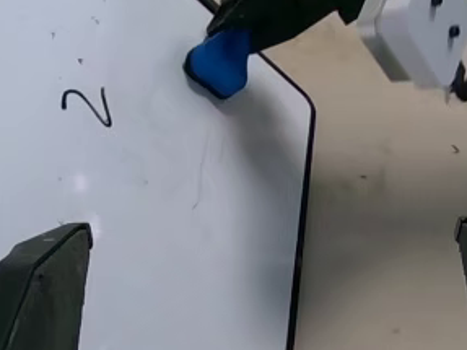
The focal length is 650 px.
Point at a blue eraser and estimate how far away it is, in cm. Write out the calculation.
Pixel: (217, 64)
Edge pixels: (186, 60), (246, 66)
Size in pixels = sqrt((246 - 186)^2 + (66 - 60)^2) = 60 px
Physical size ≈ 3.3 cm
Depth = focal length * physical size / size in pixels = 650 * 3.3 / 60 = 35.8 cm
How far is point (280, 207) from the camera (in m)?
0.345
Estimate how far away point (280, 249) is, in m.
0.327
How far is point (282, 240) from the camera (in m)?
0.332
